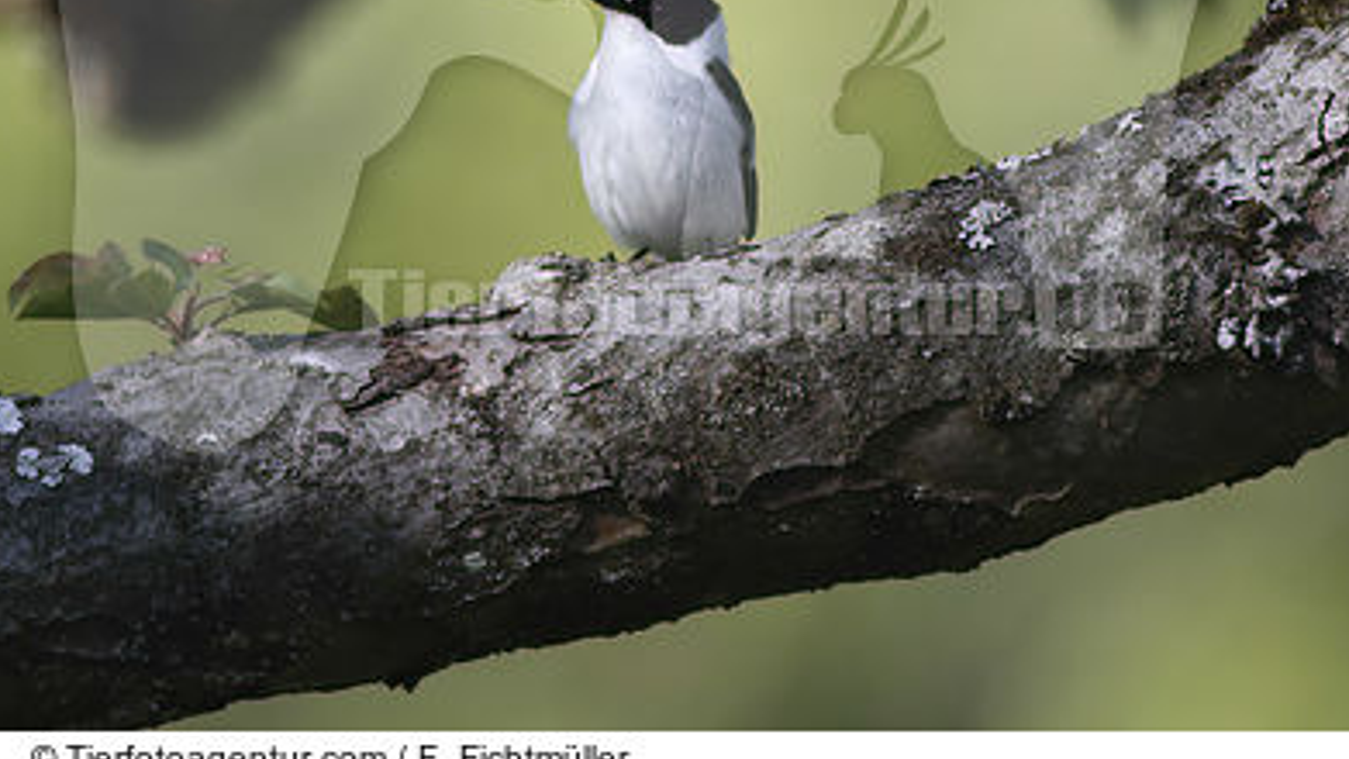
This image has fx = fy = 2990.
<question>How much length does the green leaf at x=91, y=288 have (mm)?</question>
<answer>47 mm</answer>
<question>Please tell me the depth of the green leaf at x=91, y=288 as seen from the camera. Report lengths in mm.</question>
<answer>830 mm</answer>
